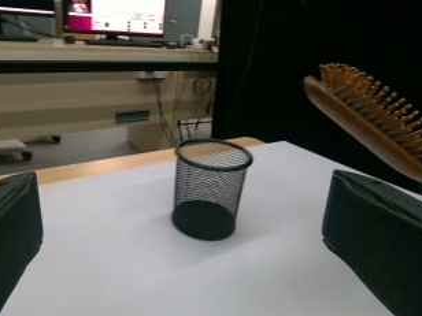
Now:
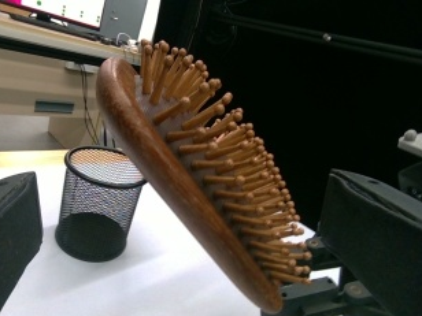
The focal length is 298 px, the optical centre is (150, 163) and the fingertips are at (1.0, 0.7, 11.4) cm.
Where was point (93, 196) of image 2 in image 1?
[205, 181]
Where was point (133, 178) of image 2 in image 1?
[239, 161]
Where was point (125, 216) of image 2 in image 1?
[233, 198]
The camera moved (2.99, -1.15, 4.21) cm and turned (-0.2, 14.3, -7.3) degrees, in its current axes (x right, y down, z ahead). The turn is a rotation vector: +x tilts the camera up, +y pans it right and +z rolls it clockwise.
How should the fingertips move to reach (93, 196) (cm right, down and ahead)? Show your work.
In image 1: (205, 181)
Lens distortion: small
Corrected for the turn = (205, 181) rotated by (0.2, -14.3, 7.3) degrees = (128, 182)
Parallax in x = 128 − 93 = 35 px
Pixels from centre = 128 − 150 = -22 px
Depth = (focal length × move right − pixels from centre × move ahead) ÷ parallax = (298 × 2.99 − (-22) × 4.21) ÷ 35 = (891.02 − (-92.62)) ÷ 35 = 983.64 ÷ 35 = 28.1 cm
Right of the camera = (x − centre x) × depth ÷ focal length = (93 − 150) × 28.1 ÷ 298 = -5.4 cm
Down from the camera = (y − centre y) × depth ÷ focal length = (196 − 163) × 28.1 ÷ 298 = 3.1 cm
Offset = (right, down, depth) − fingertips = (-5.4, 3.1, 28.1) − (1.0, 0.7, 11.4) = (-6.4, 2.4, 16.7) cm
Would closing now pinch that exact spot? no
